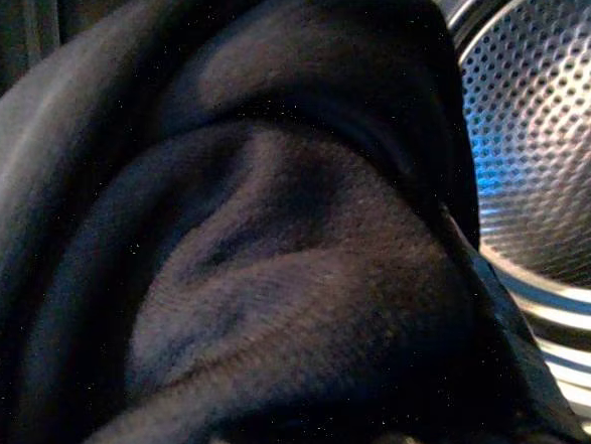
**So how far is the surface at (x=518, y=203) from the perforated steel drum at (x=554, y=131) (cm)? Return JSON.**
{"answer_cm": 8.3}

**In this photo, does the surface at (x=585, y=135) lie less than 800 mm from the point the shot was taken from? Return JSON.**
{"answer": true}

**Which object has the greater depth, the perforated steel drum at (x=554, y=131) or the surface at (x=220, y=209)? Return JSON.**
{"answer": "perforated steel drum at (x=554, y=131)"}

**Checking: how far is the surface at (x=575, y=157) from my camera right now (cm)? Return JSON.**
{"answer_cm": 40.8}

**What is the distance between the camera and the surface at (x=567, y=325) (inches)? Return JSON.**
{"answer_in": 16.5}

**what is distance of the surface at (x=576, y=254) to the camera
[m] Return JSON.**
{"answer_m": 0.417}

